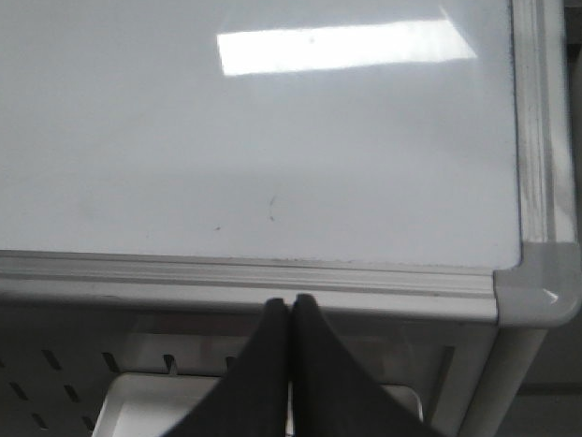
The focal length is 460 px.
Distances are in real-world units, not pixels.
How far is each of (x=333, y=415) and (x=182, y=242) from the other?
13.1 centimetres

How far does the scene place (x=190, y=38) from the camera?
199mm

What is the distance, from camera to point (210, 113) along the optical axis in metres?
0.195

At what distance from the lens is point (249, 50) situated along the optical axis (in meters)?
0.198

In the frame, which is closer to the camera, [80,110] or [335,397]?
[335,397]

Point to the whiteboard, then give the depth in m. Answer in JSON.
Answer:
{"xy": [176, 152], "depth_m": 0.193}

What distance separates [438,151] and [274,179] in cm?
6.8

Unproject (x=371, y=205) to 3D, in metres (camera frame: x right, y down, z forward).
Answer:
(0.032, -0.005, 0.184)

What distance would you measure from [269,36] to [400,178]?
0.083 metres

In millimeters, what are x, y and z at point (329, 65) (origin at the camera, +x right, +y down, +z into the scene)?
(17, -65, 194)

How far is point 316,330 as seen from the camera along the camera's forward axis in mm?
94

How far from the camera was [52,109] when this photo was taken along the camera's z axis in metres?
0.199

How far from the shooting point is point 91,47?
0.661 feet

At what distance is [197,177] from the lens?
191 millimetres

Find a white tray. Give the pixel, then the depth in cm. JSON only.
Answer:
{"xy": [156, 402], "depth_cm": 31.9}

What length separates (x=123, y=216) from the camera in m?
0.190

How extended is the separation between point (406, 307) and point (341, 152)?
66mm

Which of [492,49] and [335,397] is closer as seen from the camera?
[335,397]
